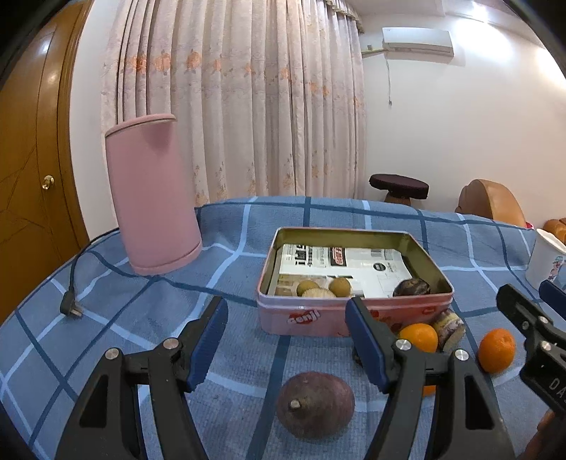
How much distance separates the camera from the dark fruit located at (412, 287)? Answer: 20.8 centimeters
I'd like the distance from the camera to the cut root vegetable located at (449, 326). Answer: 15.0 centimeters
Depth reading at the pink tin box located at (304, 320)? Answer: 18.5 centimeters
what is distance of the brown-purple fruit located at (315, 403) to the camera Answer: 9.7 centimeters
Find the distance between the tall pink cylinder located at (150, 198) and the camera. Answer: 24.9 centimeters
